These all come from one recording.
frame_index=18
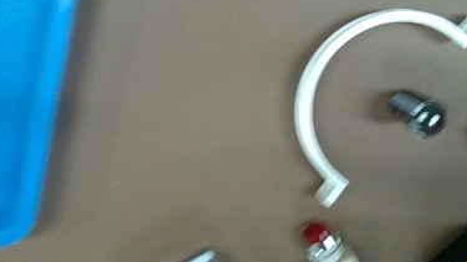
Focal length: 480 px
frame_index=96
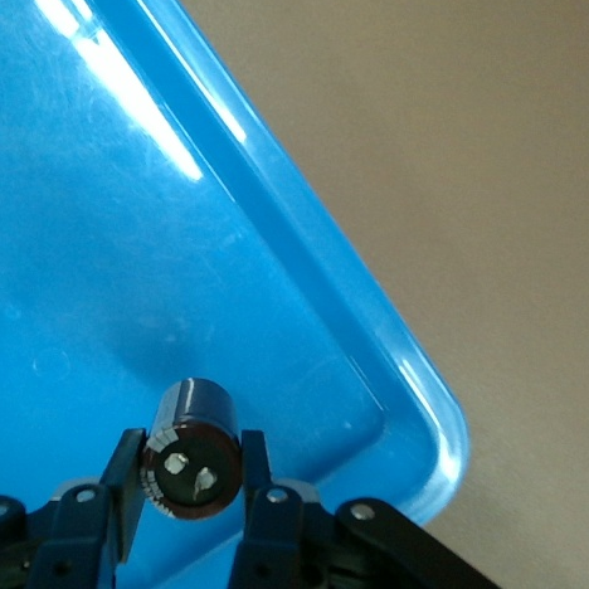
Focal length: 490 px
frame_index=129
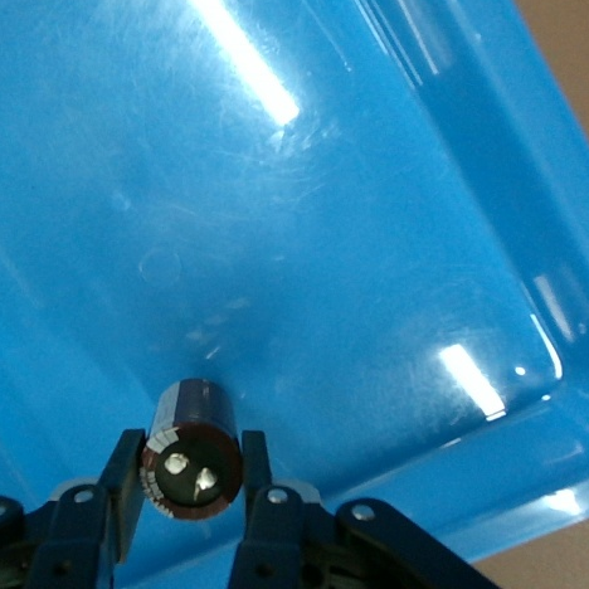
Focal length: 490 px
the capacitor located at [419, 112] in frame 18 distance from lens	37.4cm.
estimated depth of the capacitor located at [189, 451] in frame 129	14.1cm.
